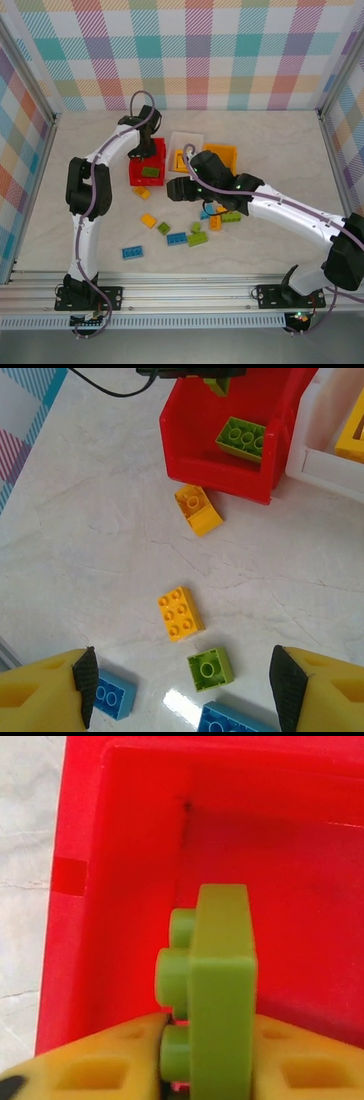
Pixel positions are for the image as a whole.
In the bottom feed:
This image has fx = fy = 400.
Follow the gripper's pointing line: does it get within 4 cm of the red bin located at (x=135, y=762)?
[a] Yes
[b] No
[b] No
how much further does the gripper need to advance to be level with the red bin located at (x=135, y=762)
1.1 cm
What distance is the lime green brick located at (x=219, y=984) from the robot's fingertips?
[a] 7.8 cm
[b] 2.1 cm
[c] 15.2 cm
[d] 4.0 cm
[d] 4.0 cm
